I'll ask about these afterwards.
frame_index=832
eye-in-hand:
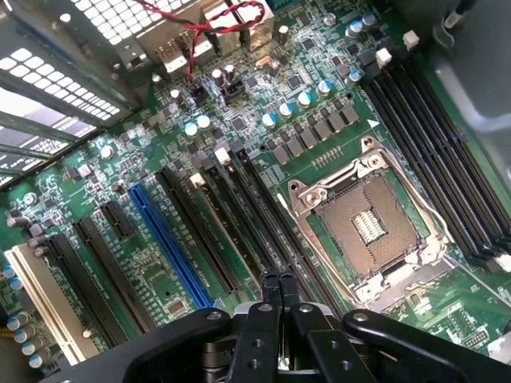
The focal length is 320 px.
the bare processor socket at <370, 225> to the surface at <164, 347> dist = 15.8 centimetres
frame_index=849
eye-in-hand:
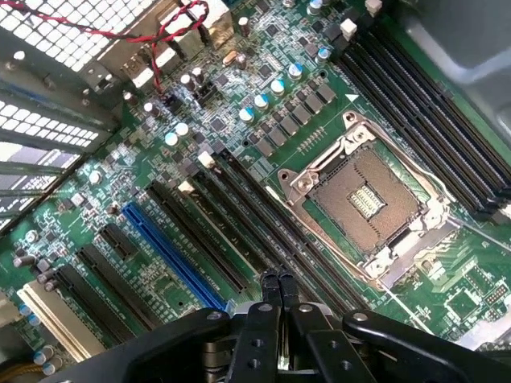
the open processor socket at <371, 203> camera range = 20.3 centimetres
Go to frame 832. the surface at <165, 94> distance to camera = 20.7 centimetres
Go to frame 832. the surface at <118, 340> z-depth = 19.9 centimetres
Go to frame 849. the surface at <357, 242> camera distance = 20.1 centimetres
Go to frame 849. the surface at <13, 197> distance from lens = 18.4 centimetres
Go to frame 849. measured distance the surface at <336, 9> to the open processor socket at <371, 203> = 12.7 centimetres
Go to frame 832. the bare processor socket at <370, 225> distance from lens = 20.6 centimetres
